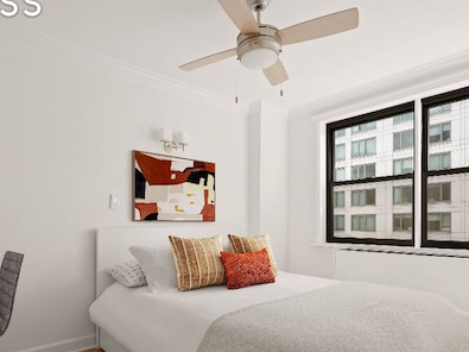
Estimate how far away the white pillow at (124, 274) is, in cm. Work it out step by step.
Endpoints: (106, 273), (144, 273)
Actual size: about 29.5 cm
Size in pixels = 144 - 106 = 38 px
Focal length: about 340 px
Depth = focal length * actual size / size in pixels = 340 * 29.5 / 38 = 263.9 cm
